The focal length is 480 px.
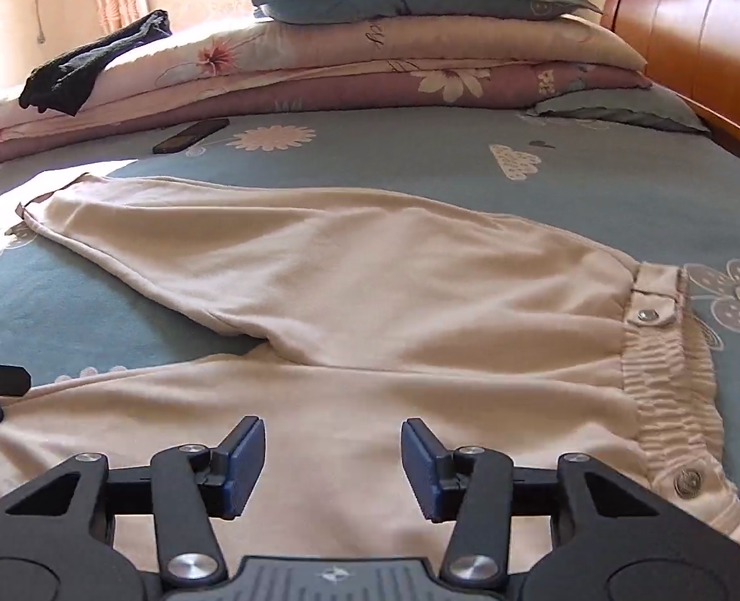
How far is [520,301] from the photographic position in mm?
341

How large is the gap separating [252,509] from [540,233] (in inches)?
13.30

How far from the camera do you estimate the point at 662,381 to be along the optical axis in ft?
0.837

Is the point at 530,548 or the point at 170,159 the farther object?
the point at 170,159

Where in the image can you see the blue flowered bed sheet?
(479, 161)

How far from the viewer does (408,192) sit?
1.768ft

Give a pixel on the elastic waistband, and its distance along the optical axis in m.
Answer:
(671, 391), 0.250 m

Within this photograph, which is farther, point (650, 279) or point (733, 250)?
point (733, 250)

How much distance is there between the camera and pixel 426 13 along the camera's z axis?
0.819 metres

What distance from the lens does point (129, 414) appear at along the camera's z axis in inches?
11.12

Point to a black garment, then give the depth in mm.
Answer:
(96, 59), 826 mm

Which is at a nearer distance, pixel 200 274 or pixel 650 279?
pixel 650 279

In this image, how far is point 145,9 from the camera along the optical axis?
199.1 cm

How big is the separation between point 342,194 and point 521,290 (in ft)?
0.774

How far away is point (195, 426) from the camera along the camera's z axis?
275 millimetres

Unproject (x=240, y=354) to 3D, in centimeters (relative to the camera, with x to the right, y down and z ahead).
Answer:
(-9.3, 3.9, 33.5)

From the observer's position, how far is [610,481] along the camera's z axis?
0.078m

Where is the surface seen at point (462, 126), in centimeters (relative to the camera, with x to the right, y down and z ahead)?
(16.1, -29.6, 76.7)

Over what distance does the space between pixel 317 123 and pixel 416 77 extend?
0.230 meters

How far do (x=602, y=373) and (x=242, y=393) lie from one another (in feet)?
0.752

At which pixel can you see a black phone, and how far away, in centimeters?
(192, 134), 81.9 centimeters
